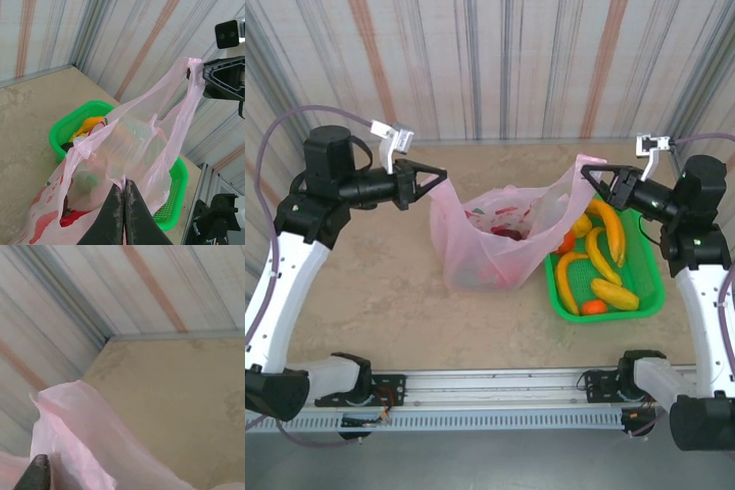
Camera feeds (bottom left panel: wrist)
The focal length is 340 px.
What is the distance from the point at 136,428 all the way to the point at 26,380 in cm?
38.7

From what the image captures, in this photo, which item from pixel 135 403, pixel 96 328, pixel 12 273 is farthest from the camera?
pixel 96 328

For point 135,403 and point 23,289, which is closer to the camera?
point 135,403

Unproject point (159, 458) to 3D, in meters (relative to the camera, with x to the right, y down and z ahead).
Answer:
(0.062, 0.159, 0.611)

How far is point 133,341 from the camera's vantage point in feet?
3.09

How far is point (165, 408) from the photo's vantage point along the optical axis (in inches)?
27.16

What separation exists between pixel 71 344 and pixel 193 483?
59.5 cm

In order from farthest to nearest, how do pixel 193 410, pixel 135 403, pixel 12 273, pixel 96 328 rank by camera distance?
pixel 96 328
pixel 12 273
pixel 135 403
pixel 193 410

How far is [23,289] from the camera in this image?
35.60 inches

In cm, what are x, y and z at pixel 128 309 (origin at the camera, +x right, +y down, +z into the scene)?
(1.3, -15.5, 91.5)

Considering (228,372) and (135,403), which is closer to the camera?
(228,372)

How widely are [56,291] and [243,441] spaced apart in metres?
0.65

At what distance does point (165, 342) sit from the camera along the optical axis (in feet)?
2.78

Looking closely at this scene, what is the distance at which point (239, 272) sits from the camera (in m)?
0.64

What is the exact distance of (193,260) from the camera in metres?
0.67

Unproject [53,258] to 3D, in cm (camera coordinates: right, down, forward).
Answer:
(-18.9, -30.1, 90.4)

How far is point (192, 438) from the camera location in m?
0.60

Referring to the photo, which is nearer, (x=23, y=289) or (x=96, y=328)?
(x=23, y=289)

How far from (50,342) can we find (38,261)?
0.23 meters

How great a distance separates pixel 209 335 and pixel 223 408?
224 millimetres

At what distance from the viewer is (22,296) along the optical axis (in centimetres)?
90.4

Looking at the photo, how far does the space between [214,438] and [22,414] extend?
1.800 ft

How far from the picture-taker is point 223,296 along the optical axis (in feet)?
2.31
